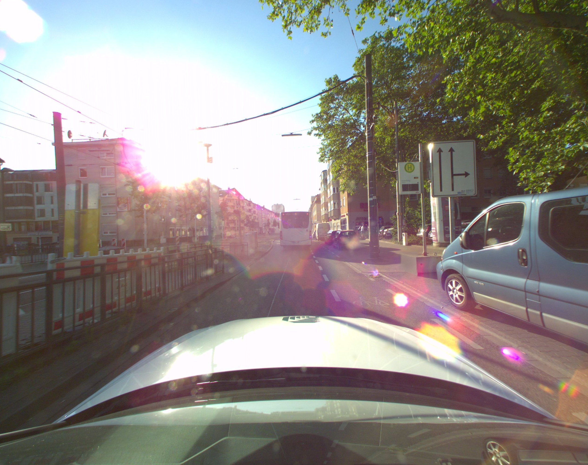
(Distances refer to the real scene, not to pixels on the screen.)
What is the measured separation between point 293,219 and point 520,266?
1497cm

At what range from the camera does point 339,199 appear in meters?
40.0

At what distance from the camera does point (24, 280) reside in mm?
2488

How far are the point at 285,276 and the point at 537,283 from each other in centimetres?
593

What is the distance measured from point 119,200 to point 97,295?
3337 cm

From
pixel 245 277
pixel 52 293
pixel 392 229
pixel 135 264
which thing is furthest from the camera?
pixel 392 229

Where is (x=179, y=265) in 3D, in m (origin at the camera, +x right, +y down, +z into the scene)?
(-2.76, 0.79, 5.47)

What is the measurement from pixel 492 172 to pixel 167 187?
41.1 m

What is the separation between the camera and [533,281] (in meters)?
2.68

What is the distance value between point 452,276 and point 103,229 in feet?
135

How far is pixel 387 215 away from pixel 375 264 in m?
27.5

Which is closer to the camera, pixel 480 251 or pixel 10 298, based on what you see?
pixel 10 298

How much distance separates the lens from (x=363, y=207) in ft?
112

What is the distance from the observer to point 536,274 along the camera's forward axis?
106 inches

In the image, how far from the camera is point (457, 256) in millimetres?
4055

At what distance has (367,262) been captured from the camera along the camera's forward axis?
9.85 meters

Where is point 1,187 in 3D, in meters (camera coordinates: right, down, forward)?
(-37.45, -5.69, 29.42)

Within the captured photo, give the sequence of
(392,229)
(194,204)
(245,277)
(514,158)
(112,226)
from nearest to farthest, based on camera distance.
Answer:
(245,277), (514,158), (392,229), (194,204), (112,226)

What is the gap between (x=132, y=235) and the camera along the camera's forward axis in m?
32.1

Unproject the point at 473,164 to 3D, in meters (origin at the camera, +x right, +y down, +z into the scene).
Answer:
(5.24, -1.97, 6.46)

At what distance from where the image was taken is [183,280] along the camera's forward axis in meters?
6.52

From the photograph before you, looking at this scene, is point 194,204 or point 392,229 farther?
point 194,204

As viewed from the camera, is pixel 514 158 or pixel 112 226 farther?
pixel 112 226
